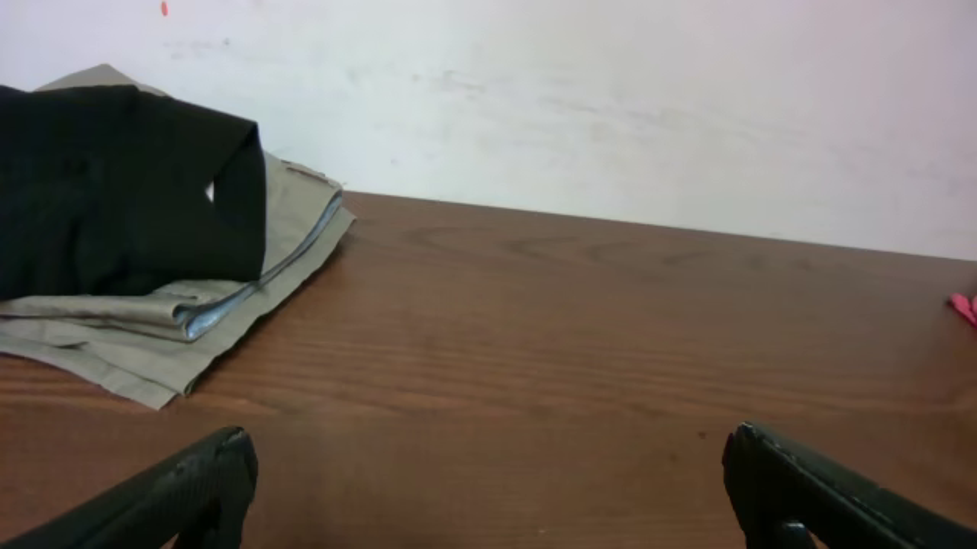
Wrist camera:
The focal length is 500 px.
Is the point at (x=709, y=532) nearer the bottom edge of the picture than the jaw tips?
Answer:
yes
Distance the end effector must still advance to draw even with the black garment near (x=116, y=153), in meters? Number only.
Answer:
0.262
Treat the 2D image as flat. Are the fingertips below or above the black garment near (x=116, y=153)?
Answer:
below
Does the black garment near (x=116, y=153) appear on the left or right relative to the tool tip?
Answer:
left
